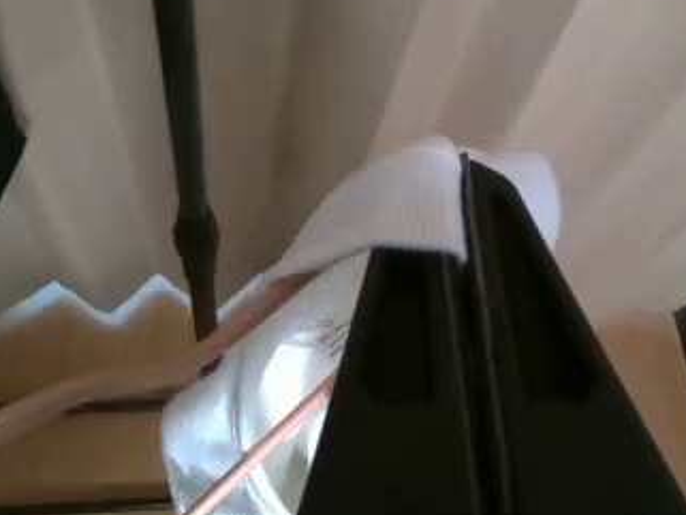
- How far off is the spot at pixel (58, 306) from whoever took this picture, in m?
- 1.321 meters
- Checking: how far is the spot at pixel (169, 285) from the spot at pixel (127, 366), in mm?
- 164 millimeters
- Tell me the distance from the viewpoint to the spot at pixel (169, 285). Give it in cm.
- 133.6 centimeters
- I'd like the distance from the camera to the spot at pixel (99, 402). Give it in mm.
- 1254 millimeters
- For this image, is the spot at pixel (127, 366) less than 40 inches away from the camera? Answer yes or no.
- No
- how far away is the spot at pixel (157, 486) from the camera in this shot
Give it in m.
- 1.212 meters
